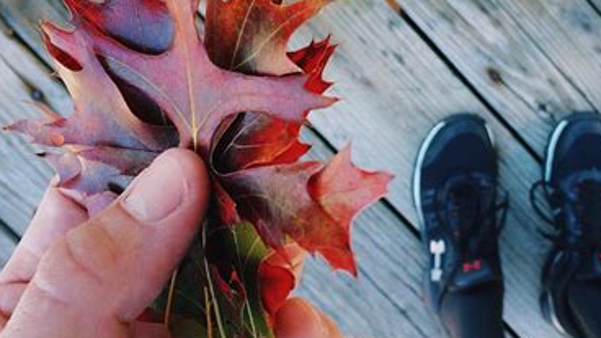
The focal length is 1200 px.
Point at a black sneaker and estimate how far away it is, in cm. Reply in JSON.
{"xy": [582, 213], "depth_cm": 139.4}
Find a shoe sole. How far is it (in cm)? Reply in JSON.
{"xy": [547, 173], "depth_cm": 138.7}
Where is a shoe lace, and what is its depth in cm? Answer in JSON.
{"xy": [583, 209], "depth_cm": 139.5}
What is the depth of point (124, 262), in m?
0.862
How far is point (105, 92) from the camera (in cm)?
83.6
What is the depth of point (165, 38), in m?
0.828
